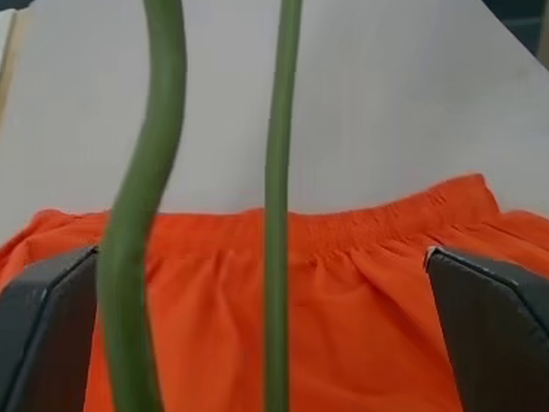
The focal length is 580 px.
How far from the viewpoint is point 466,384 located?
0.094 metres

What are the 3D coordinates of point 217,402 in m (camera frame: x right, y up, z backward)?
(-0.023, -0.080, -0.230)

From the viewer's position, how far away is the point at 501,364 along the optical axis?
0.269ft

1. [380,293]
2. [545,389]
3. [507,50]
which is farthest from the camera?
[507,50]

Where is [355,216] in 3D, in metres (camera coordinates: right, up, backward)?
(0.041, -0.005, -0.306)

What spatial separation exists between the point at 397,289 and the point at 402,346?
1.08 inches

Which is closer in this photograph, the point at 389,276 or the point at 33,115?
the point at 389,276

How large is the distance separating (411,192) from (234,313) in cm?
12.6

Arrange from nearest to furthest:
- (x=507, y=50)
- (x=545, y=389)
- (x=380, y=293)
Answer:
(x=545, y=389)
(x=380, y=293)
(x=507, y=50)

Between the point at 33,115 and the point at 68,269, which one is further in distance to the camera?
the point at 33,115

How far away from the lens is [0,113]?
0.464 metres

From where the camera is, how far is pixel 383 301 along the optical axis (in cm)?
26.3

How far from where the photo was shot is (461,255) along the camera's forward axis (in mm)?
99

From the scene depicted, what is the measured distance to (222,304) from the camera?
0.268 m

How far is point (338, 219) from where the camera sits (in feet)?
1.002

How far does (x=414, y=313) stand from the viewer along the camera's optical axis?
0.251 metres

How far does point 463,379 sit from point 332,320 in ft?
0.545

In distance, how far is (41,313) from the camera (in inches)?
2.71

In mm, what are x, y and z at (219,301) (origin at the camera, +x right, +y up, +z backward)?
(-26, -45, -270)

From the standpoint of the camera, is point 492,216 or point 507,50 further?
point 507,50

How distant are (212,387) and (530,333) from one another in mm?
181

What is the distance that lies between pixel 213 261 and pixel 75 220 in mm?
84

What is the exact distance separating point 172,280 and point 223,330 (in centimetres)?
4.3
